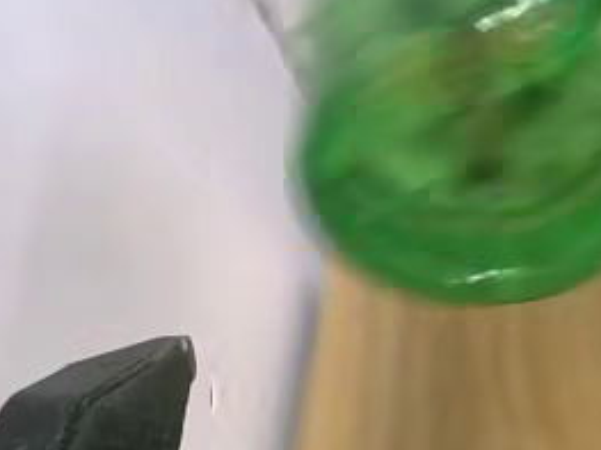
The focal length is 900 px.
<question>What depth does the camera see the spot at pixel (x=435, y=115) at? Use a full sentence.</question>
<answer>Seen from the camera, the spot at pixel (x=435, y=115) lies at a depth of 101 millimetres.</answer>
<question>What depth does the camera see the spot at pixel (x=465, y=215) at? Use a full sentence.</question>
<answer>Seen from the camera, the spot at pixel (x=465, y=215) lies at a depth of 105 millimetres.</answer>
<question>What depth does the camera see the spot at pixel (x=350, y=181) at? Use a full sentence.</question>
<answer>Seen from the camera, the spot at pixel (x=350, y=181) lies at a depth of 105 millimetres.</answer>
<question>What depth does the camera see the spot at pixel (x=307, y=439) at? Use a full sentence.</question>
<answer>Seen from the camera, the spot at pixel (x=307, y=439) lies at a depth of 501 millimetres.</answer>
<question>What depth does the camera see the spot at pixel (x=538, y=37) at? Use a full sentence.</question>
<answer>Seen from the camera, the spot at pixel (x=538, y=37) lies at a depth of 96 millimetres.</answer>
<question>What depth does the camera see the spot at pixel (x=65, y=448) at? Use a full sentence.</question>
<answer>Seen from the camera, the spot at pixel (x=65, y=448) lies at a depth of 73 millimetres.</answer>
